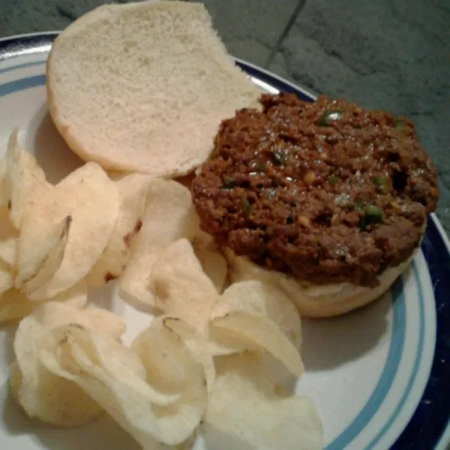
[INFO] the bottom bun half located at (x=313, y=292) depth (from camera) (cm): 36.9
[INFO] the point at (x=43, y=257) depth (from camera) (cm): 33.6
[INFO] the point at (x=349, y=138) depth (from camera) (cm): 38.9
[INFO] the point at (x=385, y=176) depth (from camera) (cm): 38.1
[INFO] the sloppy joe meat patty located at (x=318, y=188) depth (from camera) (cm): 37.4
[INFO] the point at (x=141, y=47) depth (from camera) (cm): 42.9
